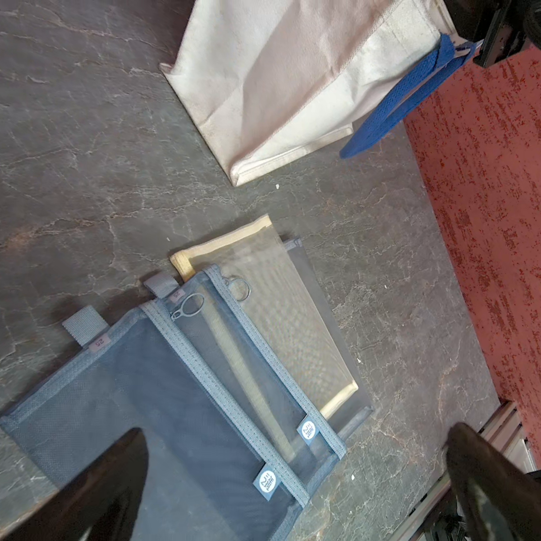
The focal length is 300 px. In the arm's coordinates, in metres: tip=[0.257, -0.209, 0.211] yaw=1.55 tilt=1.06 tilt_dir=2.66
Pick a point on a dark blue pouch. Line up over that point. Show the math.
Dark blue pouch: pixel (130, 403)
Going straight down, the gripper lands at: (141, 426)
Gap right in the image ≈ -0.010 m
Gap up in the image ≈ 0.016 m
Image right, in the arm's axes = (cos(yaw), sin(yaw)) = (cos(1.55), sin(1.55)) = (0.021, 1.000)
Image up, in the arm's axes = (-sin(yaw), cos(yaw)) = (-1.000, 0.021)
Move = gap right × image right + gap up × image up = -0.010 × (0.021, 1.000) + 0.016 × (-1.000, 0.021) = (-0.016, -0.010) m
Goal = tip + move = (0.257, -0.209) + (-0.016, -0.010) = (0.241, -0.219) m
Length of the move = √((-0.016)² + (-0.010)²) = 0.019 m
Lined up already (within 0.02 m)? 0.019 < 0.02, so yes
